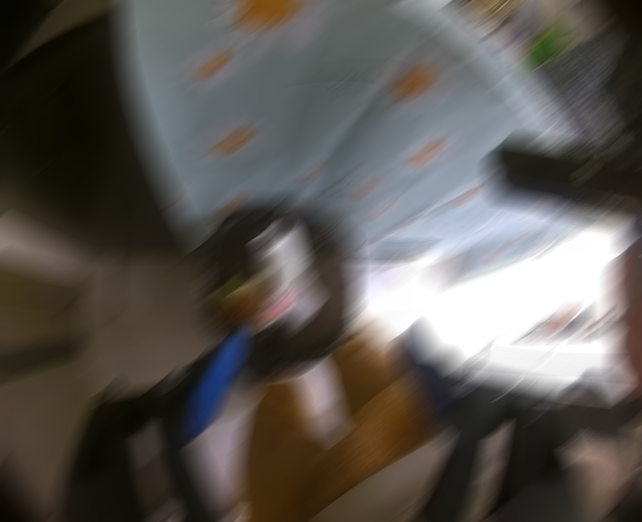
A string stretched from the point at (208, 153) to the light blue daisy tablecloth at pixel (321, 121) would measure 10.8 cm.
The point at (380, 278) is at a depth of 107.5 cm.
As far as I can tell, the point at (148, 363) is 66.2 cm from the camera.
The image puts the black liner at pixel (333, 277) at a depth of 42.5 cm.
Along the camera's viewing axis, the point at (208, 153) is 19.6 cm out.
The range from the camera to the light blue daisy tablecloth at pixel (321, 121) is 17.5 cm.
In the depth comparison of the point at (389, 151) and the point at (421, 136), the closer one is the point at (421, 136).
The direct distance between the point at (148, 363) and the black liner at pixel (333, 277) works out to 73.8 cm.
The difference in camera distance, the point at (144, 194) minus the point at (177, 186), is 4.7 cm.
